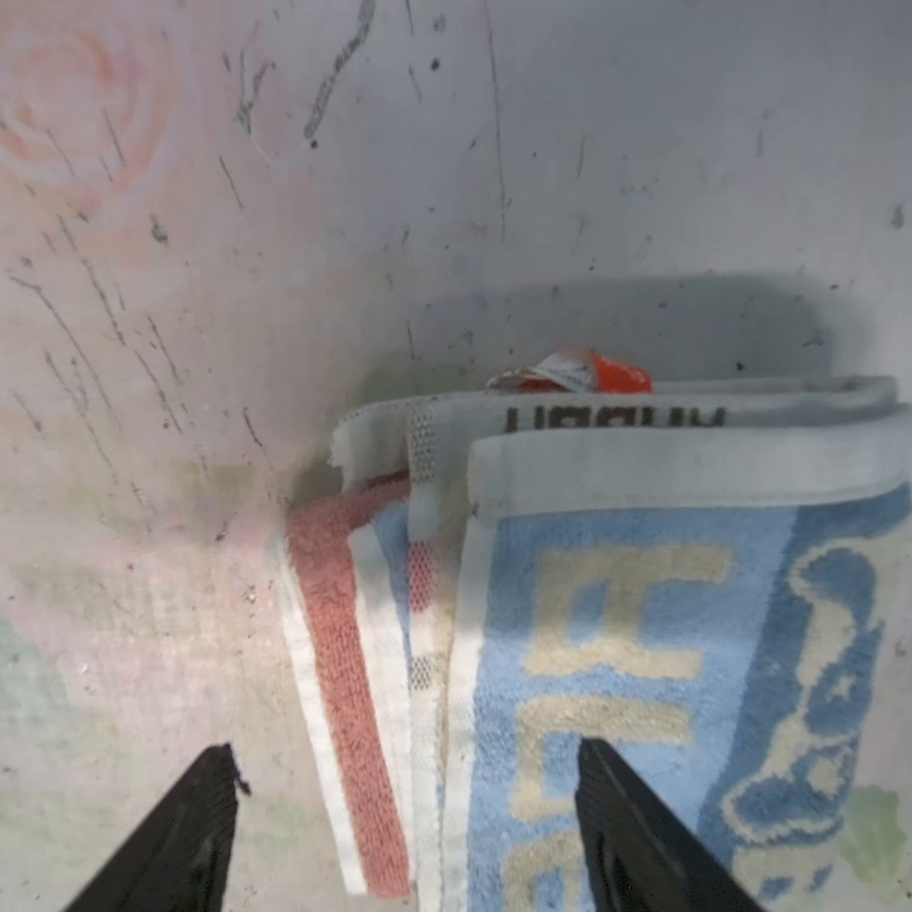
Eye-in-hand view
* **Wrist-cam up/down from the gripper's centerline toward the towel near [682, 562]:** up
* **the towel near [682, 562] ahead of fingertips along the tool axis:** 26 mm
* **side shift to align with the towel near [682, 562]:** right by 60 mm
